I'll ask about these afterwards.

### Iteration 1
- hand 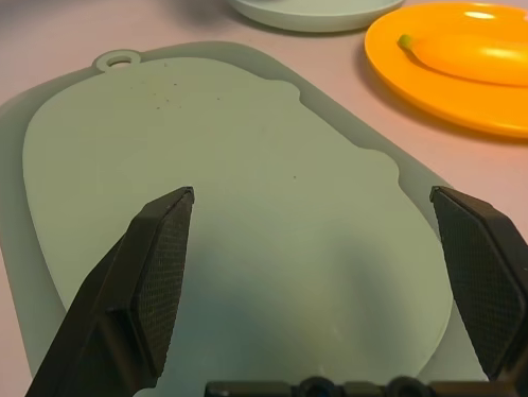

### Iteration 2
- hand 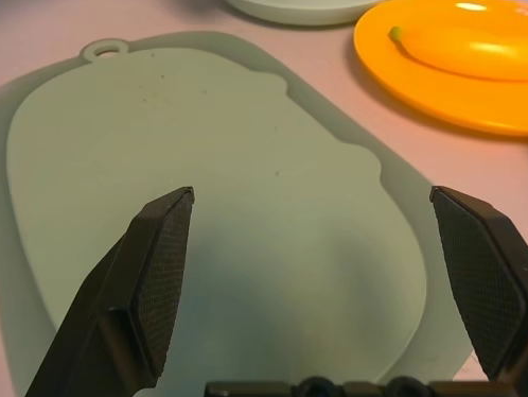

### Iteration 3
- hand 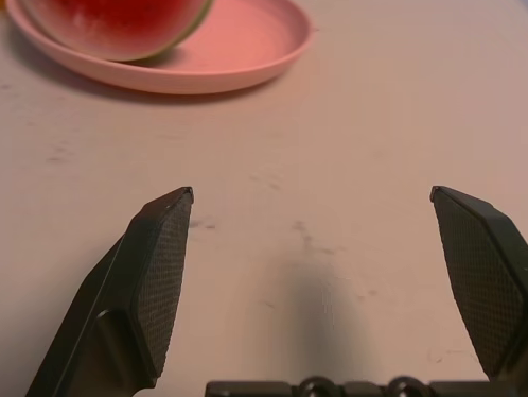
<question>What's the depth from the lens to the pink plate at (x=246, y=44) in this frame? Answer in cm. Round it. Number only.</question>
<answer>29</answer>
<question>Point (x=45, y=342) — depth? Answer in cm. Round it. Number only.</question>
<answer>14</answer>
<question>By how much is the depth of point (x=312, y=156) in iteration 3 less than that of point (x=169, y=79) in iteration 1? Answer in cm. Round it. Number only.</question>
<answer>9</answer>
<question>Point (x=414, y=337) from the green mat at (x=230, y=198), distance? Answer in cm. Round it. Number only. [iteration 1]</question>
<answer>12</answer>
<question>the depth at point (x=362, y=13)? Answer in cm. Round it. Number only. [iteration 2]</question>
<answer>37</answer>
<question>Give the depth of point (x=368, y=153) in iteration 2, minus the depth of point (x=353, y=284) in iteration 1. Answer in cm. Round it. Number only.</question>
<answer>6</answer>
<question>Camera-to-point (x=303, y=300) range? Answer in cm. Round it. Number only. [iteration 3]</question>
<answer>17</answer>
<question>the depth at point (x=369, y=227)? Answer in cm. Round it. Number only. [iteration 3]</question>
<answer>20</answer>
